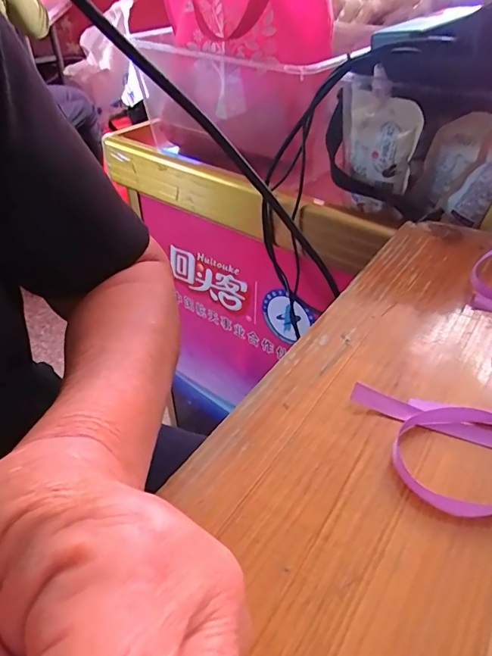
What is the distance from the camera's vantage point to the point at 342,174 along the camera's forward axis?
1.639 ft

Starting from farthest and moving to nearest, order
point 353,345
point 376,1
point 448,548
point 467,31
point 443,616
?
point 376,1 → point 467,31 → point 353,345 → point 448,548 → point 443,616

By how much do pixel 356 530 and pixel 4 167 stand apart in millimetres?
231

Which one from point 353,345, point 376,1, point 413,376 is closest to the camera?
point 413,376

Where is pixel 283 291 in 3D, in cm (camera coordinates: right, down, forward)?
(5.1, -5.0, 60.2)

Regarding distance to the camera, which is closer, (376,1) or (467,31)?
(467,31)

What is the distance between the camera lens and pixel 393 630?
0.524 feet

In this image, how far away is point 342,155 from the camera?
1.611 ft

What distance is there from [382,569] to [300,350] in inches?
5.34

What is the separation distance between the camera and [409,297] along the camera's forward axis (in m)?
0.323

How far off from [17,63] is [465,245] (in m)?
0.349

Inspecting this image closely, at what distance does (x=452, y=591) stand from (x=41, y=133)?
0.274m

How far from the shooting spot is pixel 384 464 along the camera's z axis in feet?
0.697

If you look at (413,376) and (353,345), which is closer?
(413,376)

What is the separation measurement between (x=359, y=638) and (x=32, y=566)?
5.06 inches

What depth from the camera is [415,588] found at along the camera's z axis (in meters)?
0.170

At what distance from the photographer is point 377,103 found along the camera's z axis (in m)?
0.429

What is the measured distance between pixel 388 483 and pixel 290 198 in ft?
1.187

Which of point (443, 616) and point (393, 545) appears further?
point (393, 545)

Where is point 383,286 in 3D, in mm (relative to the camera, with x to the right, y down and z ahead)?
(104, -31, 334)

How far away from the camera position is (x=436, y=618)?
16.1cm

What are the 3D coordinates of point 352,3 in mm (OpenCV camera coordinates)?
(167, -511, 693)

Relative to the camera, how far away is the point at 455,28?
1.337ft
